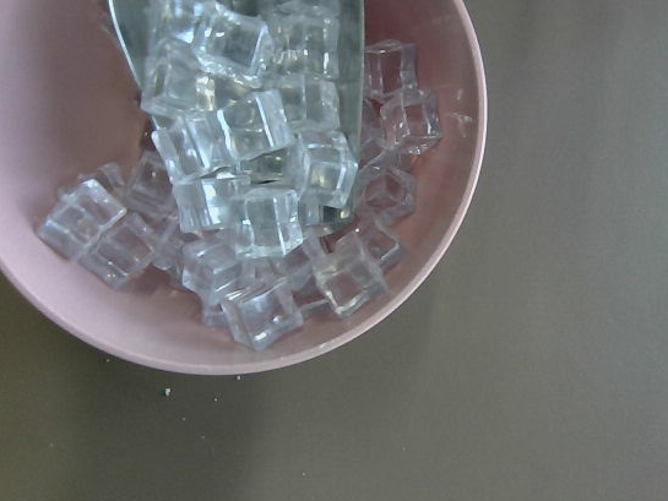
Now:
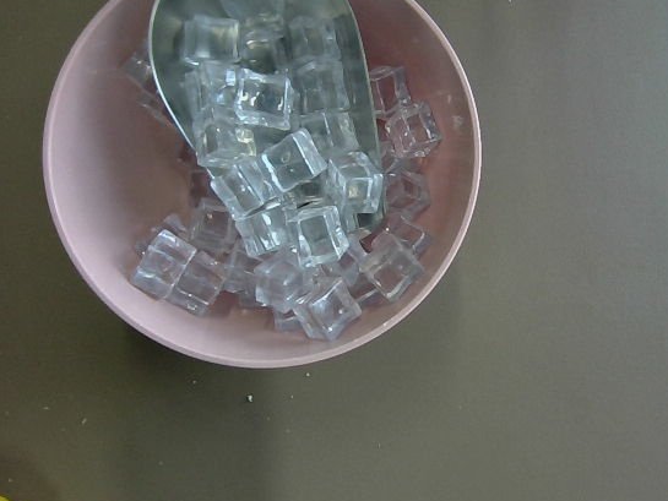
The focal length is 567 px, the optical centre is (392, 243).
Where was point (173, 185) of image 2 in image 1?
[125, 130]
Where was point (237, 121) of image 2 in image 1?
[200, 67]
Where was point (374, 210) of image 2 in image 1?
[341, 205]
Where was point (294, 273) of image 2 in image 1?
[232, 262]
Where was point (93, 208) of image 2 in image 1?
[9, 137]
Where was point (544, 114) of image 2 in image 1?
[568, 135]
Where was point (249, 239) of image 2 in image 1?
[185, 210]
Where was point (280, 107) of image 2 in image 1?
[250, 58]
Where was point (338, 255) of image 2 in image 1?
[284, 251]
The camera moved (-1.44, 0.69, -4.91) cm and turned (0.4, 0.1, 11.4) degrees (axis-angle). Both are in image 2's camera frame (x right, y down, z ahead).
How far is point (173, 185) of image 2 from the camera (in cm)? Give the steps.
In image 1: (125, 130)
Lens distortion: small
With the camera's turn undone = (125, 130) rotated by (-0.4, -0.1, -11.4) degrees = (107, 189)
Parallax in x = 107 - 173 = -66 px
Pixels from centre = 107 - 392 = -285 px
Depth = (focal length * move right - pixels from centre * move ahead) / parallax = (567 * (-1.44) - (-285) * (-4.91)) / (-66) = (-816.48 - 1399.35) / (-66) = -2215.83 / (-66) = 33.6 cm
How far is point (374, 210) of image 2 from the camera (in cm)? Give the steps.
In image 1: (341, 205)
Lens distortion: small
With the camera's turn undone = (341, 205) rotated by (-0.4, -0.1, -11.4) degrees = (334, 220)
Parallax in x = 334 - 374 = -40 px
Pixels from centre = 334 - 392 = -58 px
Depth = (focal length * move right - pixels from centre * move ahead) / parallax = (567 * (-1.44) - (-58) * (-4.91)) / (-40) = (-816.48 - 284.78) / (-40) = -1101.26 / (-40) = 27.5 cm
